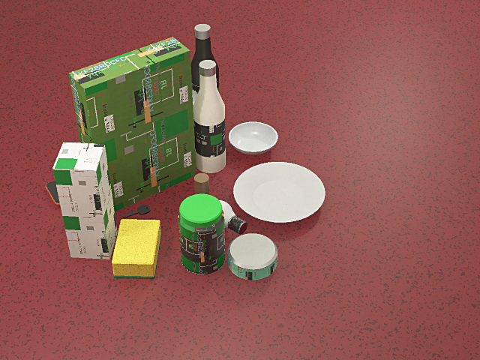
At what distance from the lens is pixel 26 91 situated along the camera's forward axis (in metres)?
1.741

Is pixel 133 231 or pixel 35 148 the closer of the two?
pixel 133 231

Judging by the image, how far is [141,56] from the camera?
1.317 m

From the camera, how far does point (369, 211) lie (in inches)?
56.67

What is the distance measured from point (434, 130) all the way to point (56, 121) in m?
0.801

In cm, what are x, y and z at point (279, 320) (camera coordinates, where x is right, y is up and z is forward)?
(6.3, -22.6, 124.3)

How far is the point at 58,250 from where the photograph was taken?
1363 mm

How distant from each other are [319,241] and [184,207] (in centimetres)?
26.8

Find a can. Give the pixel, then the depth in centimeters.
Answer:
(252, 256), 130.2 centimeters

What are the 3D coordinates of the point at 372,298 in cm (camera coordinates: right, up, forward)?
(21.9, -19.5, 127.9)

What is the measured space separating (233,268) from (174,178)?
0.260m

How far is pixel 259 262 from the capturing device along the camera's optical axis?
1293mm

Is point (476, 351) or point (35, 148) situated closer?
point (476, 351)

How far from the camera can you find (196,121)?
145.3 centimetres

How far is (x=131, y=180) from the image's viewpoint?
141.8 centimetres

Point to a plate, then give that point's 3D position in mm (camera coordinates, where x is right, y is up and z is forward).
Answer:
(279, 192), at (75, -24, 1473)

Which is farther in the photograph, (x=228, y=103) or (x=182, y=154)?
(x=228, y=103)

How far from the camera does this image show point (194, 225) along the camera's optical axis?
124.2 centimetres

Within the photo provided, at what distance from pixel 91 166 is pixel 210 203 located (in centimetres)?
20.1
